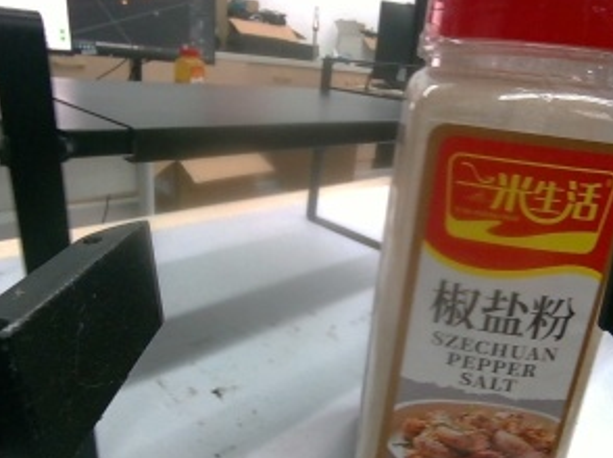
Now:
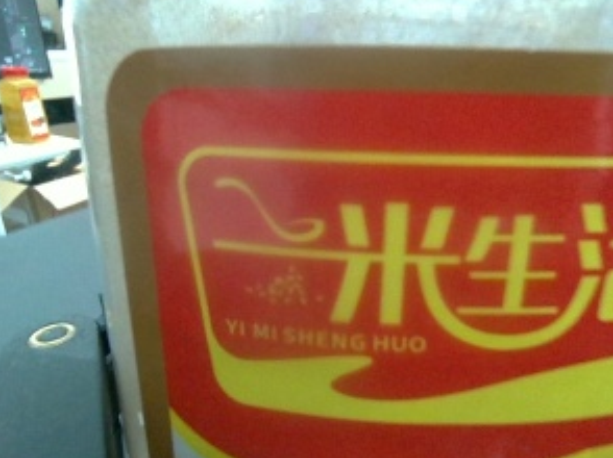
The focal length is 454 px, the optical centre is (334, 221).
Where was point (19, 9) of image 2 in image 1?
[202, 6]
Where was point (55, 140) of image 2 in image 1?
hidden
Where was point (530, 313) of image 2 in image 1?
moved
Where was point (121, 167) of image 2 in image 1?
moved
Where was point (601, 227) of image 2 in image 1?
moved
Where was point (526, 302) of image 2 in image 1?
moved
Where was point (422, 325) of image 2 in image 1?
moved
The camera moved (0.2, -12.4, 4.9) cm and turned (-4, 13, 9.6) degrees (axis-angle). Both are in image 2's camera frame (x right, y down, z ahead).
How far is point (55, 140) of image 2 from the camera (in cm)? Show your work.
Match in image 1: hidden, so can't triangulate
Depth by eye: about 133.2 cm
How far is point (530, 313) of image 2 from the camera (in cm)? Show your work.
Match in image 1: it moved, so can't triangulate
Depth by eye: about 5.4 cm
